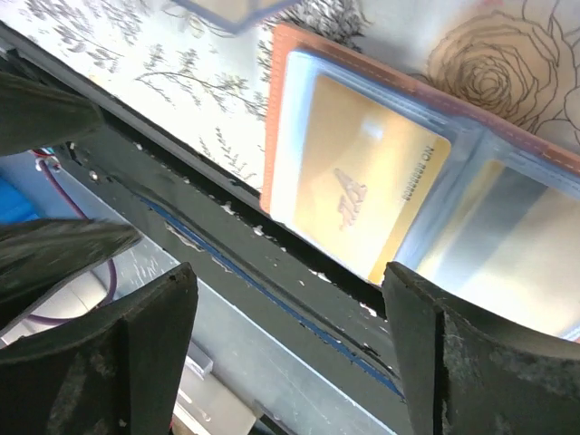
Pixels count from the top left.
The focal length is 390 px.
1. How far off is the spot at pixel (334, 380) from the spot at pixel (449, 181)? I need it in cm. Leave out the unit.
22.0
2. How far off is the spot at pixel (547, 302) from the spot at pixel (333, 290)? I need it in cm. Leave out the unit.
11.4
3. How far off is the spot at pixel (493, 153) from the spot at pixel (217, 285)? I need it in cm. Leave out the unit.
26.5
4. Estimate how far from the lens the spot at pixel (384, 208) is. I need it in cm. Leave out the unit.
15.9
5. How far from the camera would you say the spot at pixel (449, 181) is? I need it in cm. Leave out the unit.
13.5
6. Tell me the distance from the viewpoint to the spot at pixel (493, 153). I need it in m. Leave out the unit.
0.121
